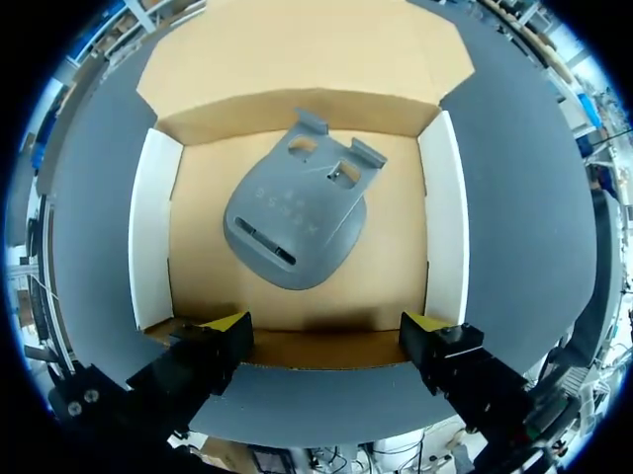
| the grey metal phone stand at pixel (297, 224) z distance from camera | 129 mm |
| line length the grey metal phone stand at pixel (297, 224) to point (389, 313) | 85 mm |
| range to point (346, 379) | 130 mm |
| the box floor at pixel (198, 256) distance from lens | 132 mm |
